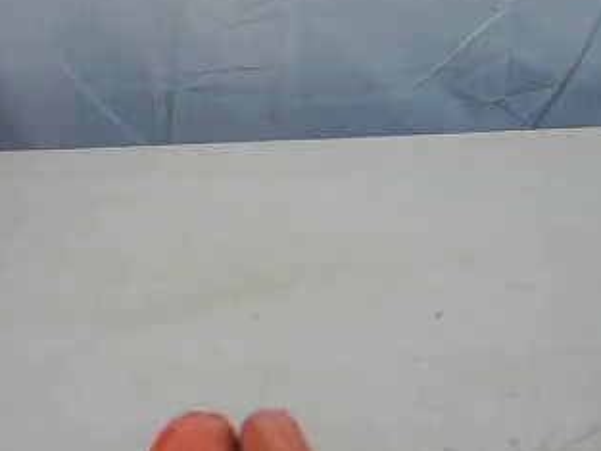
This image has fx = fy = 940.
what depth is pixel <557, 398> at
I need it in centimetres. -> Roughly 43.0 cm.
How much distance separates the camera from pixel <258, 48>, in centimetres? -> 71.6 cm from the camera.
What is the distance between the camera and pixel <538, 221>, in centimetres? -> Estimated at 57.1 cm.
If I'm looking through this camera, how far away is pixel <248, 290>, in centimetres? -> Somewhere near 51.1 cm.
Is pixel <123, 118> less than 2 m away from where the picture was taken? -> yes
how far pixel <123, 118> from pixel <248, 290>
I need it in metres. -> About 0.286 m apart.
